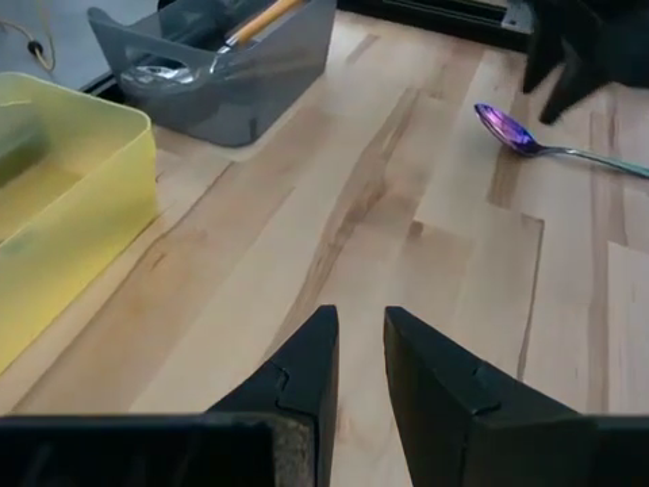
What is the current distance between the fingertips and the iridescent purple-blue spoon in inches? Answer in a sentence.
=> Right now, the iridescent purple-blue spoon is 12.4 inches from the gripper tips.
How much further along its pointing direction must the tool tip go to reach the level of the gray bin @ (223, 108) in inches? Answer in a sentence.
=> Ignoring sideways offset, the gray bin is ahead of the fingertips along the approach axis by 9.6 inches.
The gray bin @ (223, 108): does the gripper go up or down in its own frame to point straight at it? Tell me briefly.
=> You'd move up.
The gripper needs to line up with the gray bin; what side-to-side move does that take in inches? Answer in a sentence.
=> The horizontal offset in the image from the tool tip to the gray bin is 3.3 inches to the left.
